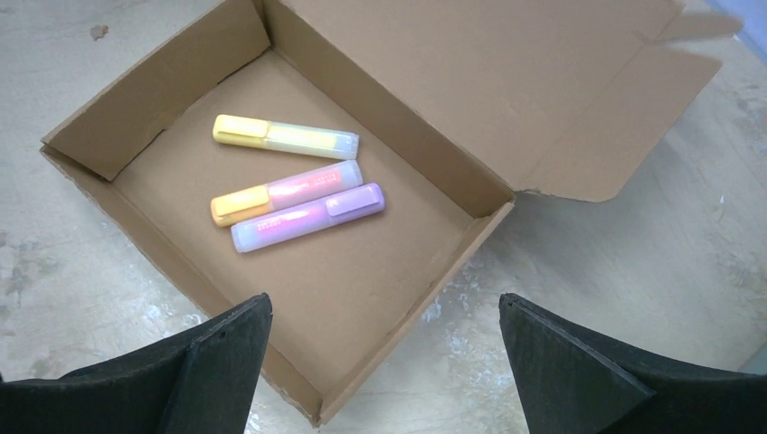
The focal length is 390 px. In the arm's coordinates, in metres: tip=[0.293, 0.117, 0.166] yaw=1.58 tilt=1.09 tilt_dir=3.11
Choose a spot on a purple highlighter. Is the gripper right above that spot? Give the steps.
Purple highlighter: at (358, 202)
Spot straight below the gripper: (373, 312)
Error right in the image ~ -0.012 m
Error up in the image ~ 0.080 m
Image right, in the arm's axes = (cos(yaw), sin(yaw)) = (cos(1.58), sin(1.58)) = (-0.009, 1.000)
Image up, in the arm's axes = (-sin(yaw), cos(yaw)) = (-1.000, -0.009)
Move = error right * image right + error up * image up = -0.012 * (-0.009, 1.000) + 0.080 * (-1.000, -0.009) = (-0.080, -0.013) m
Target = tip + move = (0.293, 0.117) + (-0.080, -0.013) = (0.213, 0.104) m
Length of the move = sqrt((-0.080)**2 + (-0.013)**2) = 0.081 m
Lined up (within 0.02 m)? 0.081 >= 0.02, so no
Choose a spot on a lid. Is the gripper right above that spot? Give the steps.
Lid: at (544, 80)
Spot straight below the gripper: (373, 312)
Error right in the image ~ 0.128 m
Error up in the image ~ 0.170 m
Image right, in the arm's axes = (cos(yaw), sin(yaw)) = (cos(1.58), sin(1.58)) = (-0.009, 1.000)
Image up, in the arm's axes = (-sin(yaw), cos(yaw)) = (-1.000, -0.009)
Move = error right * image right + error up * image up = 0.128 * (-0.009, 1.000) + 0.170 * (-1.000, -0.009) = (-0.171, 0.126) m
Target = tip + move = (0.293, 0.117) + (-0.171, 0.126) = (0.122, 0.243) m
Length of the move = sqrt((-0.171)**2 + 0.126**2) = 0.212 m
Lined up (within 0.02 m)? 0.212 >= 0.02, so no
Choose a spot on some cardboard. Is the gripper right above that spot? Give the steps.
Cardboard: at (502, 99)
Spot straight below the gripper: (373, 312)
Error right in the image ~ 0.093 m
Error up in the image ~ 0.153 m
Image right, in the arm's axes = (cos(yaw), sin(yaw)) = (cos(1.58), sin(1.58)) = (-0.009, 1.000)
Image up, in the arm's axes = (-sin(yaw), cos(yaw)) = (-1.000, -0.009)
Move = error right * image right + error up * image up = 0.093 * (-0.009, 1.000) + 0.153 * (-1.000, -0.009) = (-0.154, 0.092) m
Target = tip + move = (0.293, 0.117) + (-0.154, 0.092) = (0.139, 0.209) m
Length of the move = sqrt((-0.154)**2 + 0.092**2) = 0.179 m
Lined up (within 0.02 m)? 0.179 >= 0.02, so no
